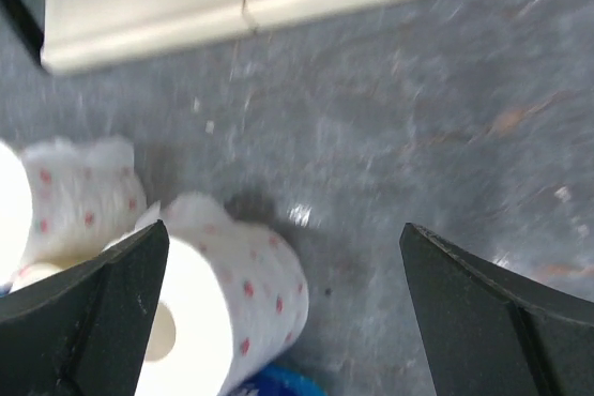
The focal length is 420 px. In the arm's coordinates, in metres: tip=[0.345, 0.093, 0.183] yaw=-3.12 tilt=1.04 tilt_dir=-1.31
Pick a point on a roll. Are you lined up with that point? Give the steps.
Roll: at (49, 201)
Where the gripper would land if it went straight down: (375, 230)
Offset right in the picture ~ -0.207 m
Offset up in the picture ~ 0.022 m
Picture right, in the arm's axes = (cos(yaw), sin(yaw)) = (cos(-3.12), sin(-3.12)) = (-1.000, -0.022)
Picture up, in the arm's axes = (-sin(yaw), cos(yaw)) = (0.022, -1.000)
Move = offset right * picture right + offset up * picture up = -0.207 * (-1.000, -0.022) + 0.022 * (0.022, -1.000) = (0.207, -0.017) m
Goal = tip + move = (0.345, 0.093) + (0.207, -0.017) = (0.552, 0.076) m
Length of the move = sqrt(0.207**2 + (-0.017)**2) = 0.208 m
Lined up (within 0.02 m)? 0.208 >= 0.02, so no
